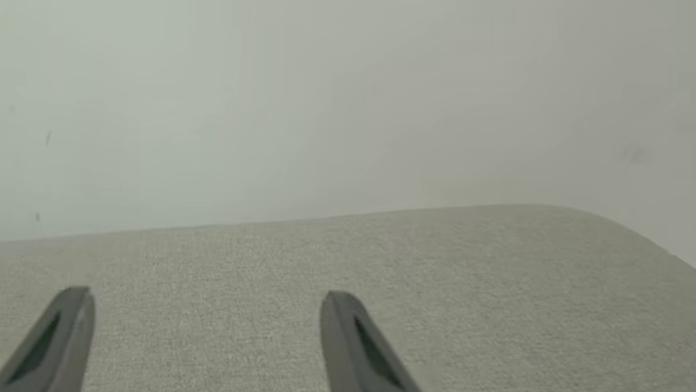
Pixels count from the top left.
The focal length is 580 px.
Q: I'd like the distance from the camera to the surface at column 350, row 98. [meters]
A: 0.674 meters.
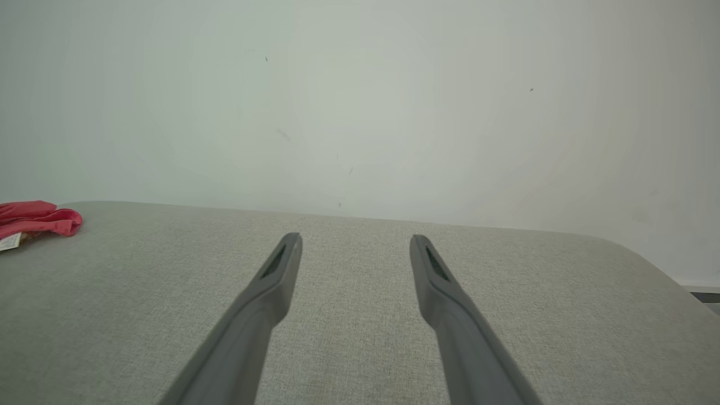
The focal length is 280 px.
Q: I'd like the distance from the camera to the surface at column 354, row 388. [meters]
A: 0.194 meters.
